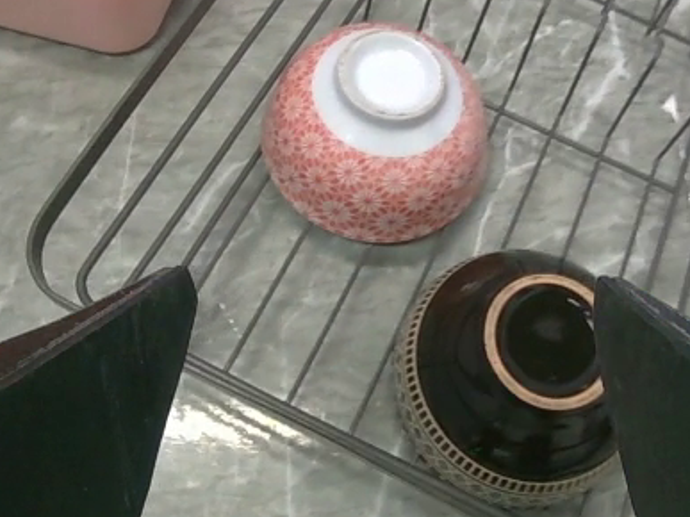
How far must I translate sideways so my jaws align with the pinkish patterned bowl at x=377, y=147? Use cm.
left 1.5
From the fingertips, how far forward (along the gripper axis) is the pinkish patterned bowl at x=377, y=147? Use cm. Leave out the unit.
13.3
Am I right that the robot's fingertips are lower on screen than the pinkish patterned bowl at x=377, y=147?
yes
